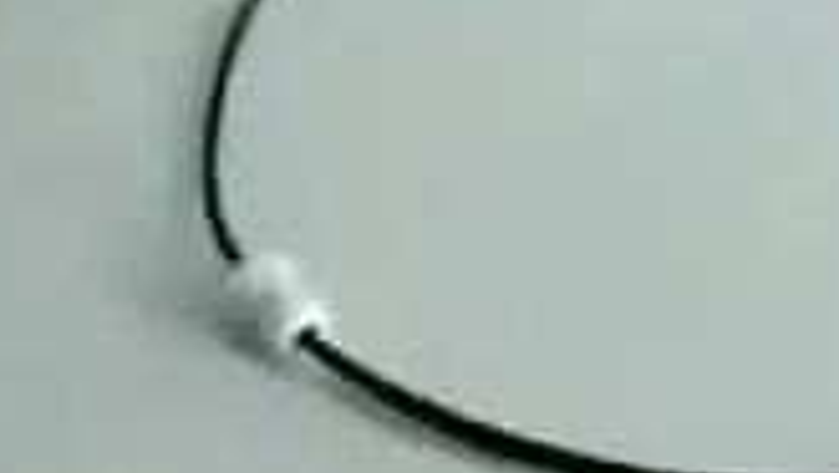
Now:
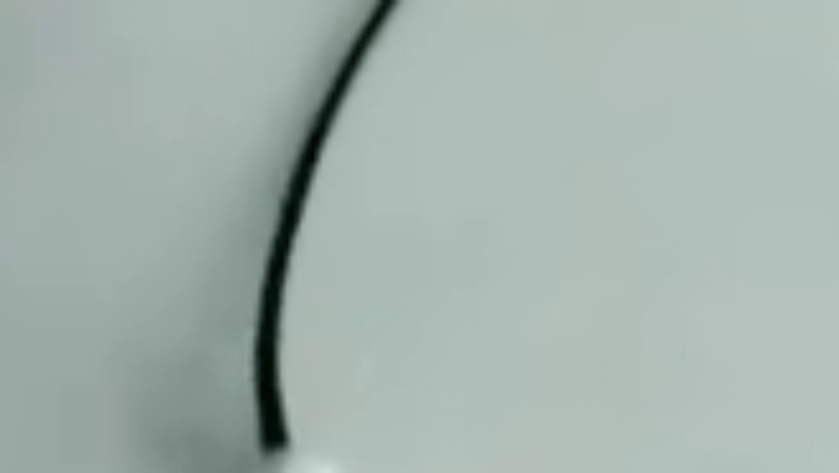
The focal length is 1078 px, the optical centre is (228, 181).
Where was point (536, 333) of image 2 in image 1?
[410, 163]
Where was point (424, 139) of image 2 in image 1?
[292, 87]
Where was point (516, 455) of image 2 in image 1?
[420, 230]
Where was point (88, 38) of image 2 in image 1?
[16, 101]
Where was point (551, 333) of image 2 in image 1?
[421, 160]
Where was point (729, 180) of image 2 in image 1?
[523, 46]
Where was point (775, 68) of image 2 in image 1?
out of view
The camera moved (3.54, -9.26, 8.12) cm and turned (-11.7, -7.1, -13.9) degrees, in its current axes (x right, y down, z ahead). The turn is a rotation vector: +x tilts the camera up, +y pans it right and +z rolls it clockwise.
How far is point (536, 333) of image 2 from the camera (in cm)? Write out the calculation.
Same point in image 1: (410, 163)
Lens distortion: too large to triangulate
Depth ~ 25.4 cm
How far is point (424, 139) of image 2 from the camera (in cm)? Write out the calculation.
Same point in image 1: (292, 87)
Lens distortion: small
Corrected for the turn = (292, 87) rotated by (11.7, 7.1, 13.9) degrees = (482, -107)
Shift in y = -107 - 139 = -246 px
Pixels from centre = -107 - 181 = -288 px
Depth = (focal length * move down - pixels from centre * move ahead) / shift = (1078 * (-9.26) - (-288) * 8.12) / (-246) = (-9982.28 - (-2338.56)) / (-246) = -7643.72 / (-246) = 31.1 cm
